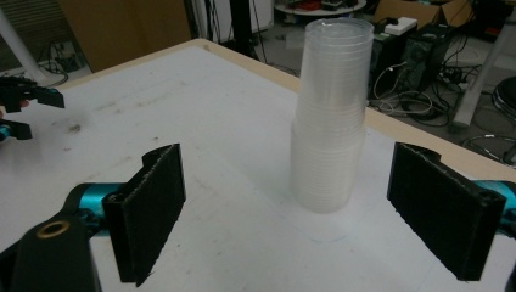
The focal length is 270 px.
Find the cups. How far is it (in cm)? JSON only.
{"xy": [331, 122], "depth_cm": 21.7}
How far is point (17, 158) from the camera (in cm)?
39.4
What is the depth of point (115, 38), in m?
1.722
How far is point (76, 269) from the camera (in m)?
0.047
